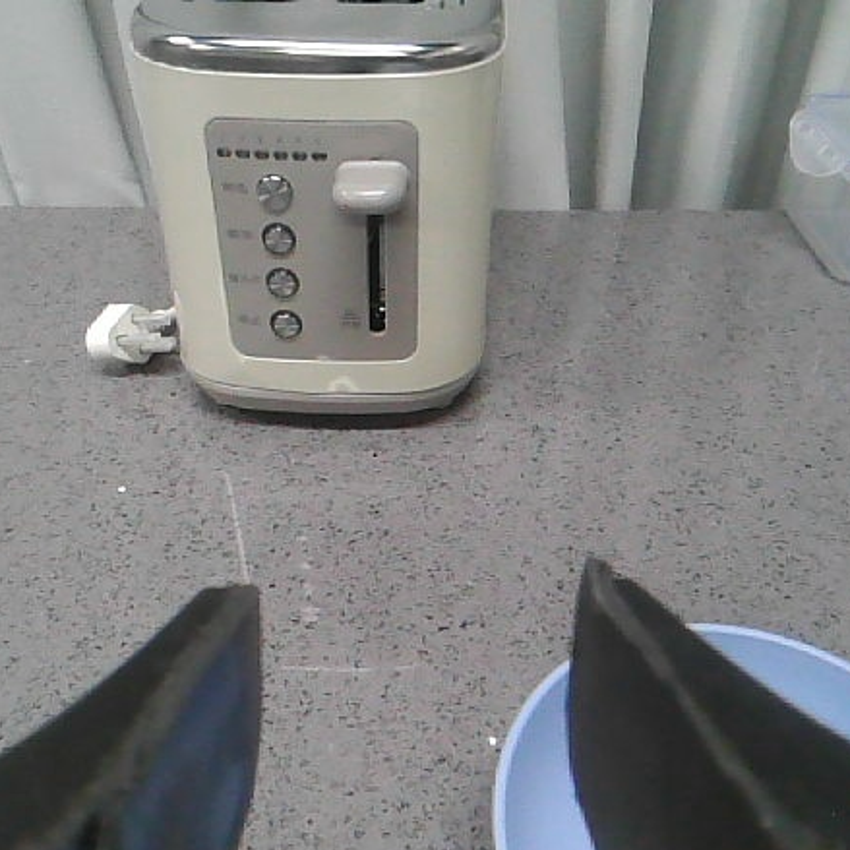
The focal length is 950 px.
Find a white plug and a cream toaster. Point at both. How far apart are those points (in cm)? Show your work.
White plug: pixel (126, 333), depth ~ 49.2 cm
Cream toaster: pixel (320, 130), depth ~ 36.6 cm
Offset in the image plane ~ 13.1 cm
Depth offset = 49.2 - 36.6 = 12.6 cm
Total distance = sqrt(offset in the image plane**2 + depth offset**2) = sqrt(13.1**2 + 12.6**2) = 18.2 cm
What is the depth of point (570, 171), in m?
0.66
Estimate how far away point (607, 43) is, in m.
0.60
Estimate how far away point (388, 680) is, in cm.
34.9
